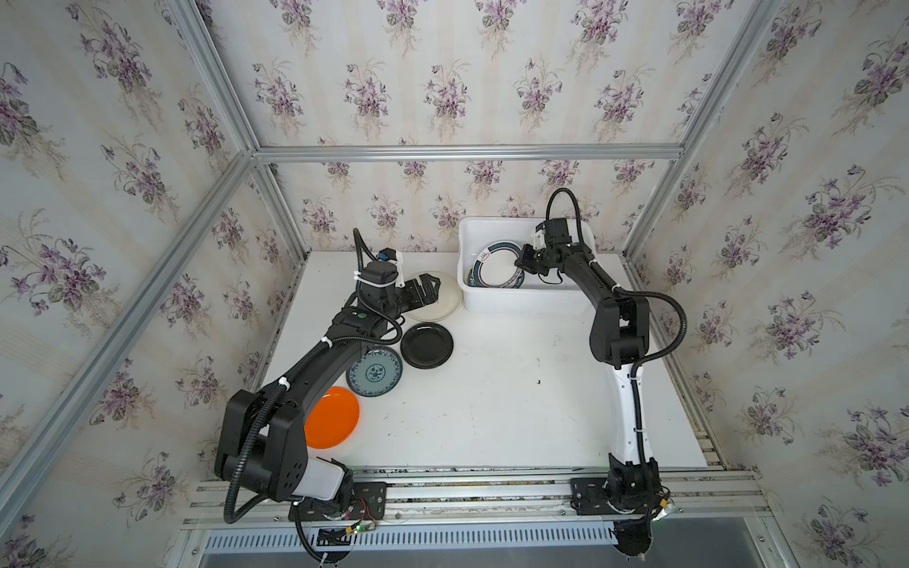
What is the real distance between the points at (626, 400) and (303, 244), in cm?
110.4
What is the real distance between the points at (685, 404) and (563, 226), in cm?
57.2
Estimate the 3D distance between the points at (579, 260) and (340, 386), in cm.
67.9
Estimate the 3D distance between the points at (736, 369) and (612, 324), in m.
0.46
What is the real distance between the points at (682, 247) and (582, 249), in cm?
45.6
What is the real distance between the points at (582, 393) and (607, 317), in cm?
35.0
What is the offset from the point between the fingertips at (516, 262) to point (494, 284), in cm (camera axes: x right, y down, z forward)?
-6.7, 6.8, 2.2
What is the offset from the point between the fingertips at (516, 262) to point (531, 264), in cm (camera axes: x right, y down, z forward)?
2.7, 1.1, -10.2
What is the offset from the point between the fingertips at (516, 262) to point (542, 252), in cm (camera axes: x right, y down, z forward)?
4.9, -1.9, -13.5
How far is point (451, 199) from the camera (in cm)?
115.1
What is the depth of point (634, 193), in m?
1.12
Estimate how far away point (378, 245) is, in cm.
124.5
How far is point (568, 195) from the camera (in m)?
0.86
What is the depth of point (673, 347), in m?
0.56
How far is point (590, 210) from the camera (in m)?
1.18
